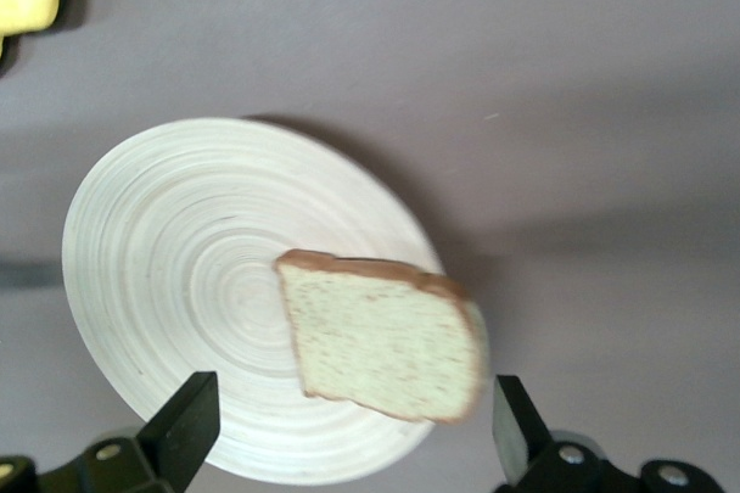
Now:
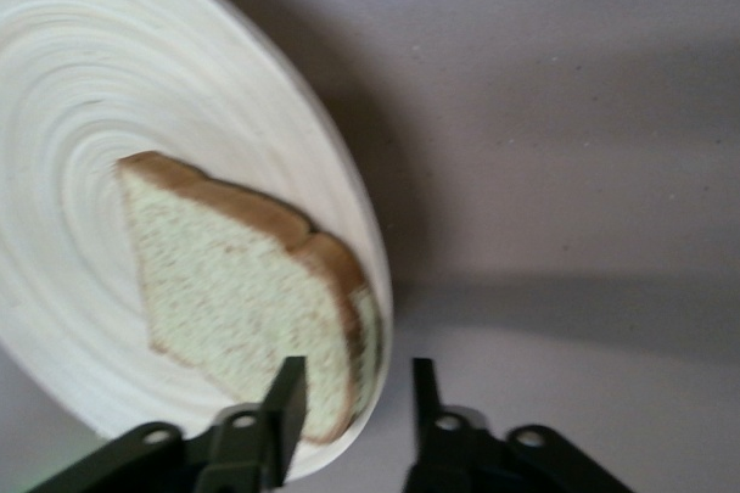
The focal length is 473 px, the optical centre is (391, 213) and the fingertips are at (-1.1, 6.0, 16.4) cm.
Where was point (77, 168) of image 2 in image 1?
[204, 263]
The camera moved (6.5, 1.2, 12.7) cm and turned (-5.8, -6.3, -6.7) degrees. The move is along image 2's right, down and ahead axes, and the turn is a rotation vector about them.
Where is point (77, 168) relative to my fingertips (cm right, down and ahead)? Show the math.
In image 1: (204, 263)
Lens distortion: small
Corrected for the turn = (204, 263) rotated by (5.8, 6.3, 6.7) degrees = (261, 196)
Disparity in x = 261 - 77 = 184 px
Pixels from centre = 261 - 391 = -130 px
Depth = (focal length × move right - pixels from centre × move ahead) / disparity = (473 × 6.5 - (-130) × 12.7) / 184 = (3074.5 - (-1651)) / 184 = 4725.5 / 184 = 25.7 cm
Right of the camera ≈ -17.3 cm
Down from the camera ≈ -2.5 cm
Offset = (right, down, depth) - fingertips = (-17.3, -2.5, 25.7) - (-1.1, 6.0, 16.4) = (-16.2, -8.5, 9.3) cm
Is that point where the fingertips would close? no
